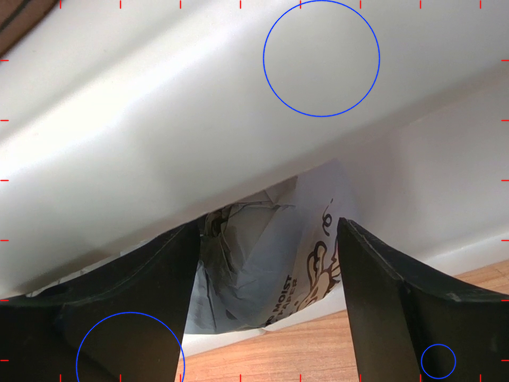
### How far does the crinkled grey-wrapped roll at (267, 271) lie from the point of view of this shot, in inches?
approximately 5 in

